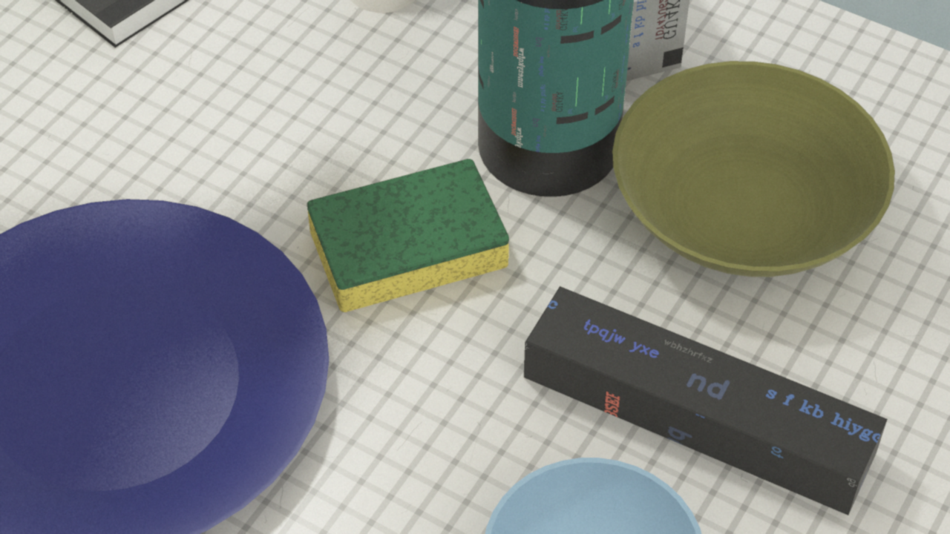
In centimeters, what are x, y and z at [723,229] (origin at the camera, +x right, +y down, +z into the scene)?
(14.7, -2.2, 105.5)

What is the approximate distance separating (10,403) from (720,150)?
447mm

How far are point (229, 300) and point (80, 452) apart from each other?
0.405 ft

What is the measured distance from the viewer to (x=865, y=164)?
1.054m

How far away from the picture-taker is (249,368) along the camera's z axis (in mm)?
990

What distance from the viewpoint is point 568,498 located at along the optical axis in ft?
3.058

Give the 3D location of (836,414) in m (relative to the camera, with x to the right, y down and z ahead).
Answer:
(0.190, 0.078, 0.936)

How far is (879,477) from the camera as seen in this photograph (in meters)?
0.953

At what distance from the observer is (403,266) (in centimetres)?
100.7

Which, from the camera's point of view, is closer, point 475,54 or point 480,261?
point 480,261

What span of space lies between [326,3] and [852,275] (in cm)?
39.3

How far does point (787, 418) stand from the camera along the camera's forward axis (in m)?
0.934

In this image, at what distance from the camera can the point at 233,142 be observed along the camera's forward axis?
3.622ft

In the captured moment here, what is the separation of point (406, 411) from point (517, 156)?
0.574ft

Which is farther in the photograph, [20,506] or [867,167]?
[867,167]

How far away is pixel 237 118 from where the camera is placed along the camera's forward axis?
1.116 metres

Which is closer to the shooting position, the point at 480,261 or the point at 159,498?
the point at 159,498

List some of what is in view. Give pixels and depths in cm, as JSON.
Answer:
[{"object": "plate", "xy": [149, 368], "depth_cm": 99.3}, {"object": "sponge", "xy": [407, 234], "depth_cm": 102.2}]
